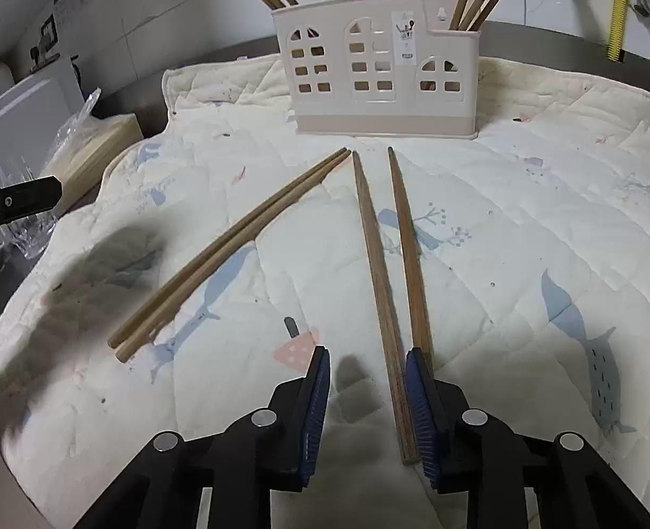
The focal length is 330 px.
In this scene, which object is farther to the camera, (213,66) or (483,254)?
(213,66)

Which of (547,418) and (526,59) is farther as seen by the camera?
(526,59)

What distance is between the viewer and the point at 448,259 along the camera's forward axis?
0.558 ft

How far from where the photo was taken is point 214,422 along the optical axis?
0.129 m

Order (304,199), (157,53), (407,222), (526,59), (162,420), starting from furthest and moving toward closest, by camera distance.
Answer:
(157,53), (526,59), (304,199), (407,222), (162,420)

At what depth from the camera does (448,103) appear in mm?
260

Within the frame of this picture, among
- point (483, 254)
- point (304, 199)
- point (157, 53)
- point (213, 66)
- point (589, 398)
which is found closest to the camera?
point (589, 398)

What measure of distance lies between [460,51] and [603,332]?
24.4cm

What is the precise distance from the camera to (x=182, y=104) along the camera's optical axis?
1.517 ft

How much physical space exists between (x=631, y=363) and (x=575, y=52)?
14.65 inches

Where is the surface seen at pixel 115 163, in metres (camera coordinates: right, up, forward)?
(-0.300, 0.142, 0.380)

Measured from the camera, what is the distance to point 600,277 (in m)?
0.136

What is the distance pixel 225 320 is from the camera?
170 millimetres

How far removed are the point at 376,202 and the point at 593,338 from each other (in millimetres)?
159

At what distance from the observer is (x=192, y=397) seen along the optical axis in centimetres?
14.0

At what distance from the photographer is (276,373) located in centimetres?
14.2

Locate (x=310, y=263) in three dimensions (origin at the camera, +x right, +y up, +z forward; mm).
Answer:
(-8, 1, 189)

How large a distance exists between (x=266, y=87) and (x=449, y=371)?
1.384 feet

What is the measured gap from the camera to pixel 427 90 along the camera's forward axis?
0.257 meters

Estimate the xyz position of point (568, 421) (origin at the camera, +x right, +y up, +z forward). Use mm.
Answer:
(95, -63, 93)

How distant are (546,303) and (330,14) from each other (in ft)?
0.924

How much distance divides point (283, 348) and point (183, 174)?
263mm

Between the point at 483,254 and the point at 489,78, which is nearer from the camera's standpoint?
the point at 483,254
